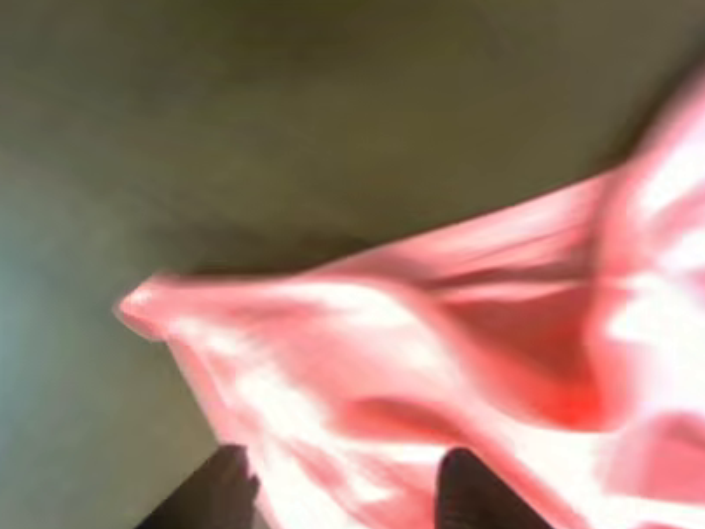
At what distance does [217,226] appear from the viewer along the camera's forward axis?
0.754 feet

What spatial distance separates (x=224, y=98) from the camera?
0.230 metres

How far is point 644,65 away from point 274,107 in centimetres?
14.6

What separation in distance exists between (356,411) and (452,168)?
10.4 centimetres

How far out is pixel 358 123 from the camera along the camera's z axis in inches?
8.94

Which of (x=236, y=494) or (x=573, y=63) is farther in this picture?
(x=573, y=63)

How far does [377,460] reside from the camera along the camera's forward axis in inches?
8.86

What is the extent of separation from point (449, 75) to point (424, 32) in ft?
0.066

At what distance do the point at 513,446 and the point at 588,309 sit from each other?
0.061 meters

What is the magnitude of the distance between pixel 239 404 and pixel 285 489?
0.129 feet

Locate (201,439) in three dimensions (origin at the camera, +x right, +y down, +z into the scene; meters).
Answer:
(-0.062, 0.071, 0.230)

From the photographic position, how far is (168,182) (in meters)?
0.231

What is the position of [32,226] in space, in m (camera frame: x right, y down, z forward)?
(-0.135, -0.016, 0.234)

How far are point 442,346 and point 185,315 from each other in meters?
0.104

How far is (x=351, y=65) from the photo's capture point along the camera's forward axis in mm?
228

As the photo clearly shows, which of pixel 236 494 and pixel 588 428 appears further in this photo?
pixel 588 428

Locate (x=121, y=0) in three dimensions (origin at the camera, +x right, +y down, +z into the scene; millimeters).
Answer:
(-96, -110, 233)

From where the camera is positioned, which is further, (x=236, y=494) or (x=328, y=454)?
(x=328, y=454)

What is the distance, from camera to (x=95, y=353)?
23.2cm

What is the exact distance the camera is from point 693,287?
8.49 inches

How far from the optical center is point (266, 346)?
0.748 ft
